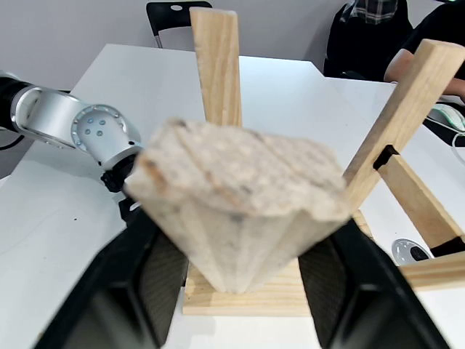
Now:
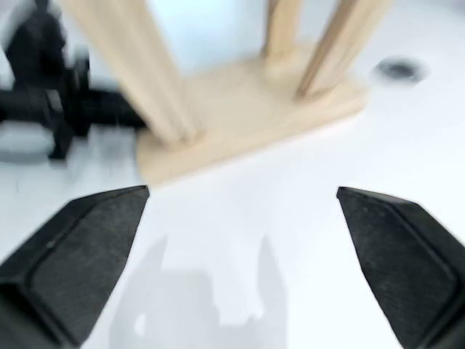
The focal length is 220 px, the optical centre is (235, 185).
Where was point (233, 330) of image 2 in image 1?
out of view
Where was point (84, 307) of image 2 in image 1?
on the gripper
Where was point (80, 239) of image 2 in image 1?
on the gripper
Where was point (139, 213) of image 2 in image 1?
on the gripper
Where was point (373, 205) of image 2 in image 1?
on the gripper
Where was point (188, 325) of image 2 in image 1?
out of view
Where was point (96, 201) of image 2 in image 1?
on the gripper
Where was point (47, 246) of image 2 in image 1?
on the gripper
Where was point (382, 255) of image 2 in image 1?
on the gripper
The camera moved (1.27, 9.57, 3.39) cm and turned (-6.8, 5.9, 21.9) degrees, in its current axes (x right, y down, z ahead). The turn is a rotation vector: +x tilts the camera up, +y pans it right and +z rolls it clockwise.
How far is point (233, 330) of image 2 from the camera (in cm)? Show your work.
Same point in image 1: out of view, so can't triangulate
Depth ≈ 13.9 cm
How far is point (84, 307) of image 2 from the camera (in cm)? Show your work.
Same point in image 1: it moves with the camera, so can't triangulate
Depth ≈ 6.1 cm
